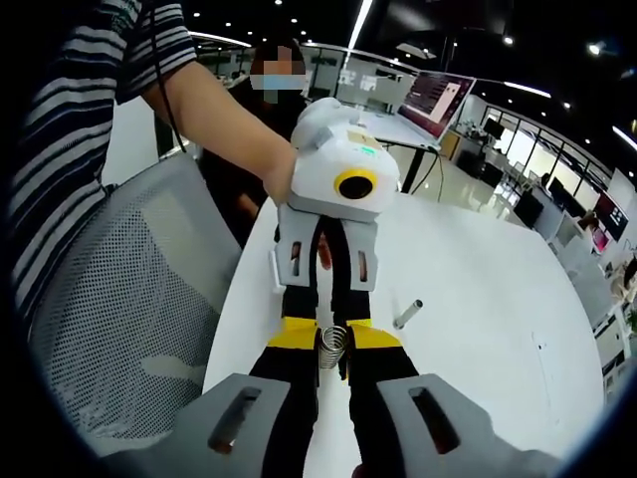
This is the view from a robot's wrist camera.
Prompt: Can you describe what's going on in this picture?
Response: In a bright open office, someone's arm reaches to a white handheld device over a white table, with a mesh chair beside it and another person wearing a mask in the background.

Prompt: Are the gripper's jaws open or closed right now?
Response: Nearly closed, around a metal coil.

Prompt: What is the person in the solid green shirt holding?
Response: The shirt is striped, not solid green; they're holding a white gripper device.

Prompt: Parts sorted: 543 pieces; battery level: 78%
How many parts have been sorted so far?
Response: So far, 543 pieces have been sorted.

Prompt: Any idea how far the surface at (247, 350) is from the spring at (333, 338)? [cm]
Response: 14.3 cm

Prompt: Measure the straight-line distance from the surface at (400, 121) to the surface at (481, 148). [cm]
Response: 465.5 cm

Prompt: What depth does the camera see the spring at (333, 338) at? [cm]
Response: 11.5 cm

